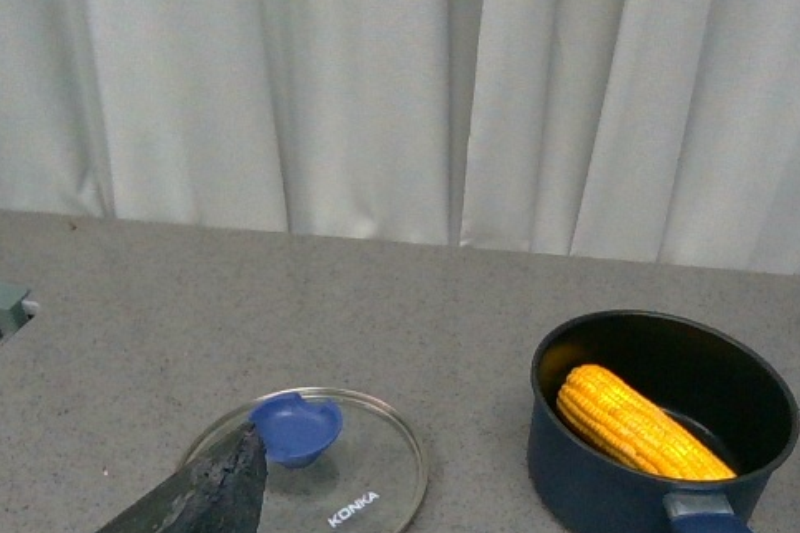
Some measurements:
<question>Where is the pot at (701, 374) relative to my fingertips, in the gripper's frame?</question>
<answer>16 centimetres right, 21 centimetres down, 33 centimetres forward</answer>
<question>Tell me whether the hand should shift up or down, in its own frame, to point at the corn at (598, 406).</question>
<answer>down</answer>
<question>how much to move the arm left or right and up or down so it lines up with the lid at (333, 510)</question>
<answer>10 centimetres left, 25 centimetres down</answer>
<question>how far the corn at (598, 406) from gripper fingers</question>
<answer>36 centimetres</answer>
